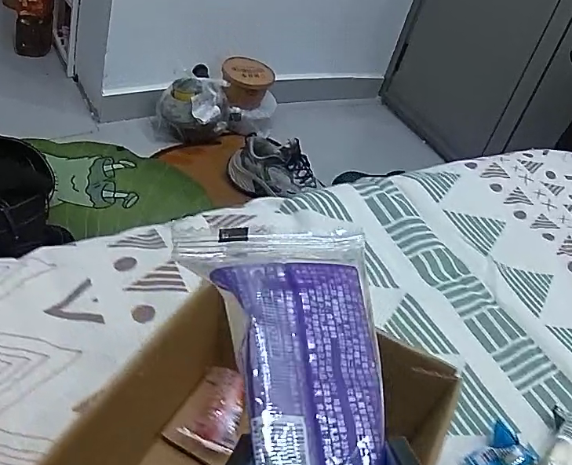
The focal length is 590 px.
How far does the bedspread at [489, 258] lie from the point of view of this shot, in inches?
22.2in
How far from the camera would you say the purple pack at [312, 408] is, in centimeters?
13.4cm
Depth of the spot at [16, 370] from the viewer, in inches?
13.9in
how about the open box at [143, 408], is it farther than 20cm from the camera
Yes
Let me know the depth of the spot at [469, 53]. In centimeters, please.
156.4cm
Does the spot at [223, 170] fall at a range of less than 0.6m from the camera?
No
